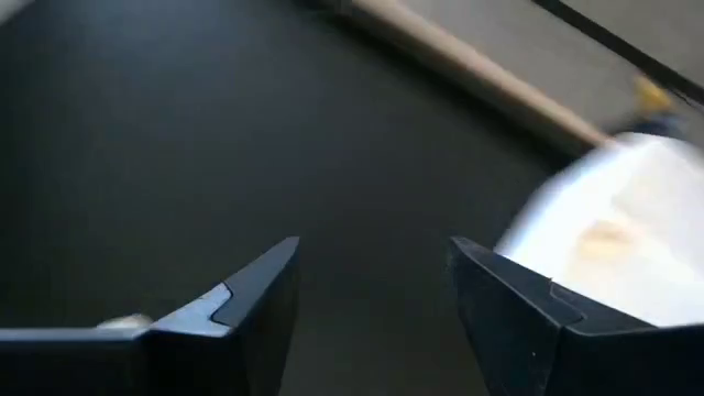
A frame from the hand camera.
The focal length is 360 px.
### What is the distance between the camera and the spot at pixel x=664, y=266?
Roughly 0.272m.

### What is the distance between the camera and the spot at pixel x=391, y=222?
Roughly 0.284m.

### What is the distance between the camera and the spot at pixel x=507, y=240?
Roughly 0.284m.

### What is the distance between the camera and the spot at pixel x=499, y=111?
Roughly 0.304m.

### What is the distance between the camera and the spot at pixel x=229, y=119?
Roughly 0.300m.

